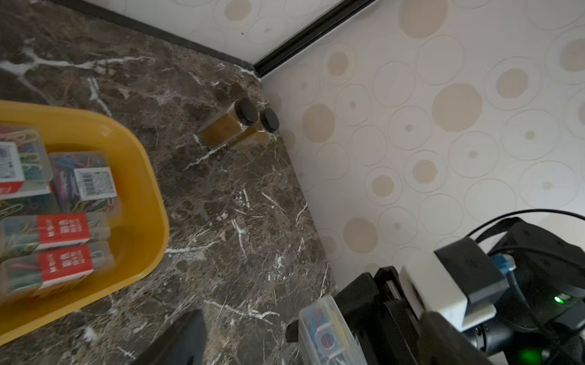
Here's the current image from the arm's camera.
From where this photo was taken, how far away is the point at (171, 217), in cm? 37.2
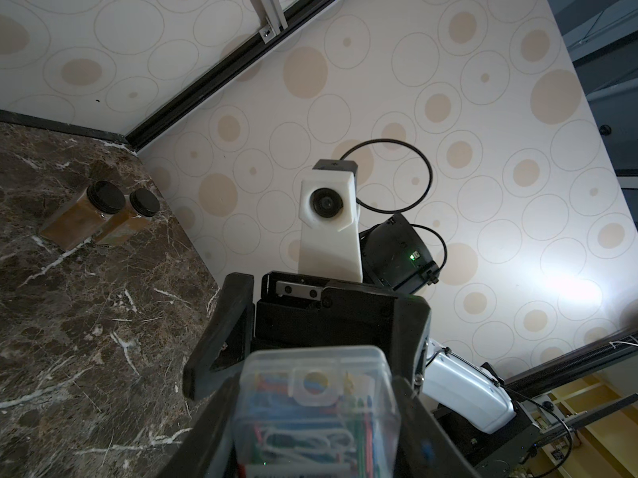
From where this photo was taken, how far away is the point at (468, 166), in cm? 63.9
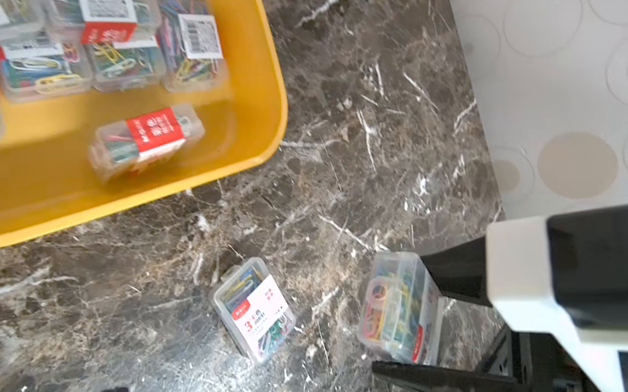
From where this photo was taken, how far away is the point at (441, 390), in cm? 9.5
